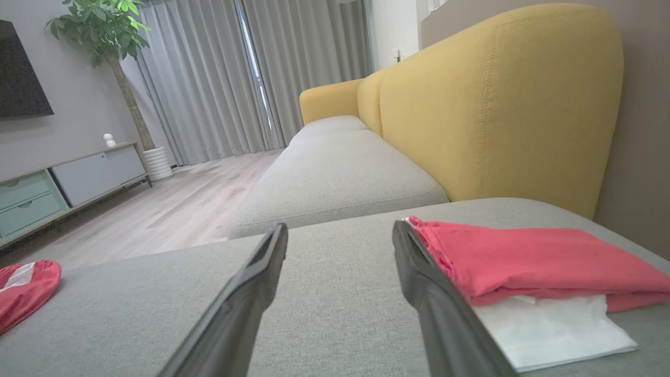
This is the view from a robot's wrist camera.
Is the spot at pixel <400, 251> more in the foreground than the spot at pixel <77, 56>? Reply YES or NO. YES
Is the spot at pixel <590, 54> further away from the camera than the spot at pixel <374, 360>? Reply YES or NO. YES
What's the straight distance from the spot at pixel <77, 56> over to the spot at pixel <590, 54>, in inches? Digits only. 150.5
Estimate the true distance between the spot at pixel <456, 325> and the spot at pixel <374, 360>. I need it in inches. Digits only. 6.6
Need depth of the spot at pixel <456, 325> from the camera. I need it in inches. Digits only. 2.4
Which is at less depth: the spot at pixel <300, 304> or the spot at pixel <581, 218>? spot at pixel <300, 304>
